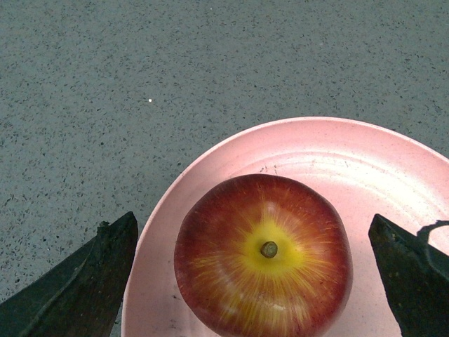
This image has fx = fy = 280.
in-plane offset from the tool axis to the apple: right: 0.004 m, down: 0.012 m
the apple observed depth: 0.102 m
